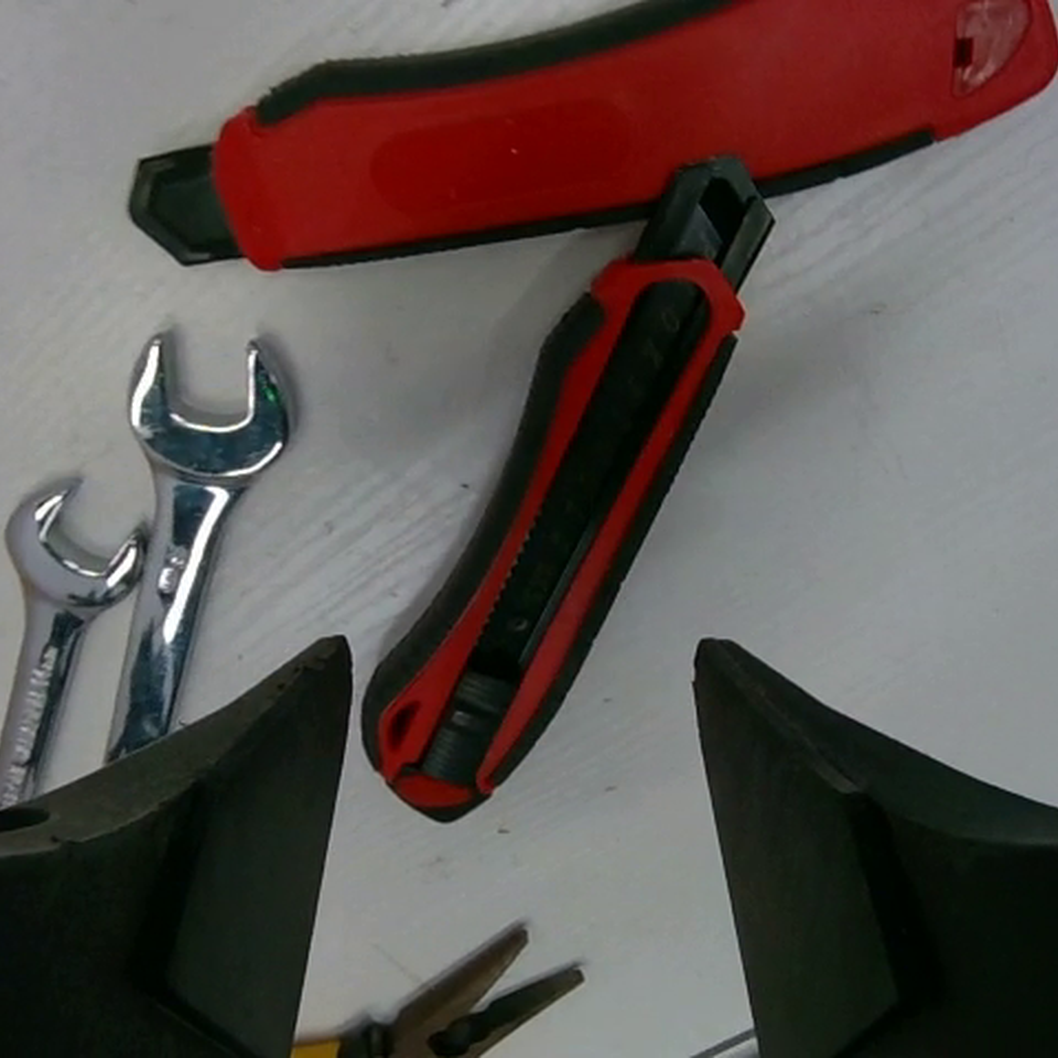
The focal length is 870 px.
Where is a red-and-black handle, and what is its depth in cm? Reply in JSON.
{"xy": [463, 695], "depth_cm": 18.9}
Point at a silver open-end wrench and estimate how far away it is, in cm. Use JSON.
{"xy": [203, 457], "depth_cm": 18.3}
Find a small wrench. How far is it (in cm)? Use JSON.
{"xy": [71, 585], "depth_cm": 19.6}
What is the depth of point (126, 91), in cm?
15.6
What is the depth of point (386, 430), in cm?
18.4
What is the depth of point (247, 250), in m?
0.158
